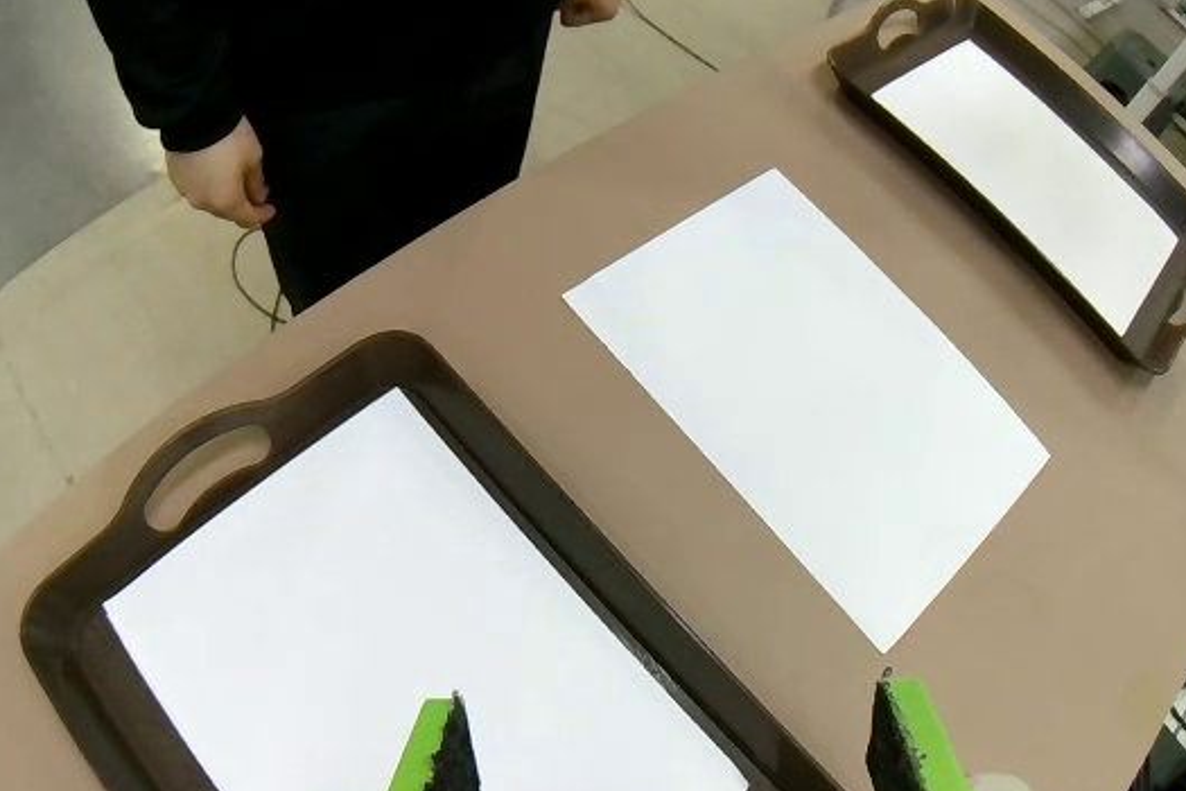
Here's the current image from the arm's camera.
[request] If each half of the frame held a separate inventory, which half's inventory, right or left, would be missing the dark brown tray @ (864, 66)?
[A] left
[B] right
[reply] [A] left
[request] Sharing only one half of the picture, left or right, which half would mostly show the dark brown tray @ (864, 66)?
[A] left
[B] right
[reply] [B] right
